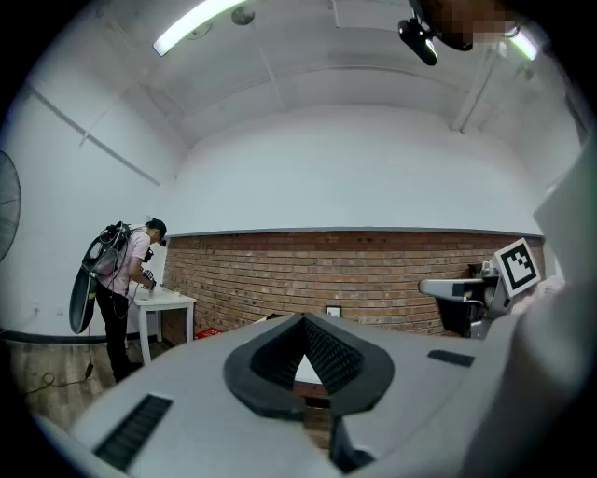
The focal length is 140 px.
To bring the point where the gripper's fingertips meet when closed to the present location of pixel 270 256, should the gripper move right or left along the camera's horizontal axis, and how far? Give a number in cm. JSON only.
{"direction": "left", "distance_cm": 25.9}

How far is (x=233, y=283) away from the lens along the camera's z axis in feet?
3.76

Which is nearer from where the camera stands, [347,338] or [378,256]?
[347,338]

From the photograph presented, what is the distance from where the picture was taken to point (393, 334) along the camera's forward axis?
0.07 m

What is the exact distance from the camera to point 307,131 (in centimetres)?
125.9

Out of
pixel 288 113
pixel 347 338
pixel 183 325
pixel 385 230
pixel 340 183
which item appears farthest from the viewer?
pixel 288 113

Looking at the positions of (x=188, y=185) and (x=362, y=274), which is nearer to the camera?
(x=362, y=274)

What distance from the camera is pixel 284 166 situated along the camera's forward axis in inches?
46.62

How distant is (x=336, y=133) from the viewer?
1171 mm

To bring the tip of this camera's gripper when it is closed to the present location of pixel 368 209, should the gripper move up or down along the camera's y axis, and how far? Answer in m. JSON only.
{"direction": "up", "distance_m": 0.267}

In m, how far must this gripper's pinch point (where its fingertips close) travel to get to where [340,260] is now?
0.95

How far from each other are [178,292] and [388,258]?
2.01 metres

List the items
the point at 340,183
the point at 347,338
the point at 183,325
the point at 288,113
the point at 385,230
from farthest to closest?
1. the point at 288,113
2. the point at 183,325
3. the point at 340,183
4. the point at 385,230
5. the point at 347,338

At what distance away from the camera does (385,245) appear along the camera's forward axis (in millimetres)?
960

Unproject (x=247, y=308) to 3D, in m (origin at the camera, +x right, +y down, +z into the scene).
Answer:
(-0.436, 0.567, 1.056)

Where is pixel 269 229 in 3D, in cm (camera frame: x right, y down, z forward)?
(-24.1, -8.4, 106.3)

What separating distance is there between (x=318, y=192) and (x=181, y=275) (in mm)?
1726

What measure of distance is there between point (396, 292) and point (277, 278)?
89.6 centimetres

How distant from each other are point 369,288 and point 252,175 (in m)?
1.40

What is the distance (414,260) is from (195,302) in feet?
6.62

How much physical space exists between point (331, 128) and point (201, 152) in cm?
190.3

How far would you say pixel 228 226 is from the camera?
1.15 meters

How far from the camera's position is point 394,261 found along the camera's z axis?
914mm

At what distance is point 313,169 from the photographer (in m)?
1.10

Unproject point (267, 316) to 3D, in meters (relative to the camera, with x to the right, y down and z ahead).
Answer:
(-0.260, 0.595, 1.007)

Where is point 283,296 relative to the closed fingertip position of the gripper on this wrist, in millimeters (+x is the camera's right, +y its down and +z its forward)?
(-140, 378, 916)
